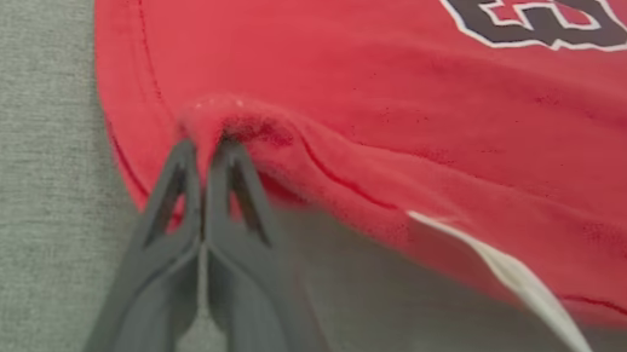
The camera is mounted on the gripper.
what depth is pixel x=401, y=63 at It's about 8 in away.
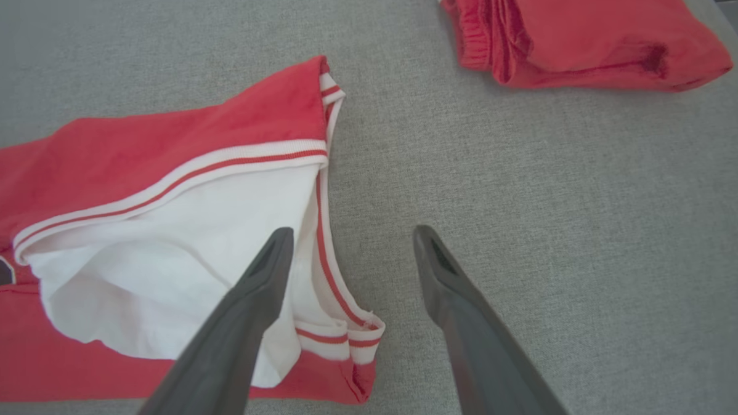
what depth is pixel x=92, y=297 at It's about 5 in away.
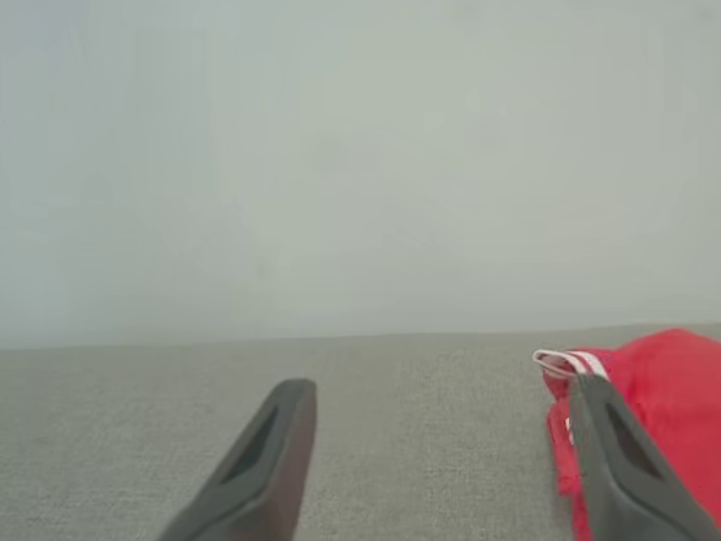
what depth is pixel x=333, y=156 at It's about 22 in away.
